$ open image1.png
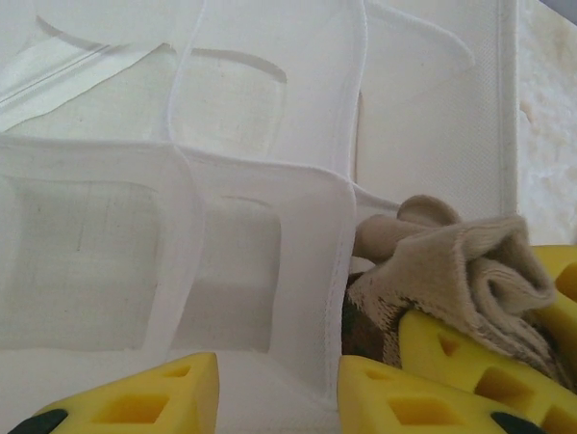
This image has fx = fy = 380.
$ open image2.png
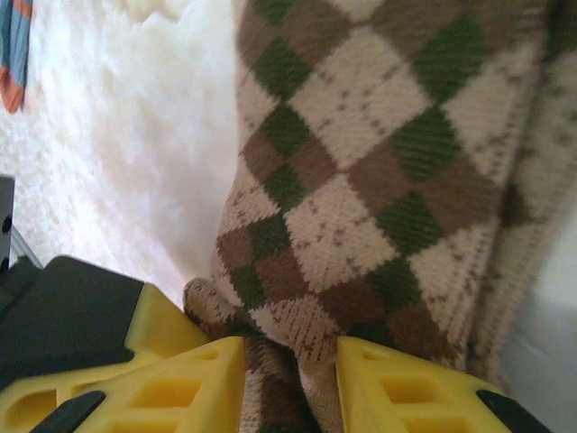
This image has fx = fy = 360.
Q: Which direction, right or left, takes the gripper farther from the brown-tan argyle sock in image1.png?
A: Left
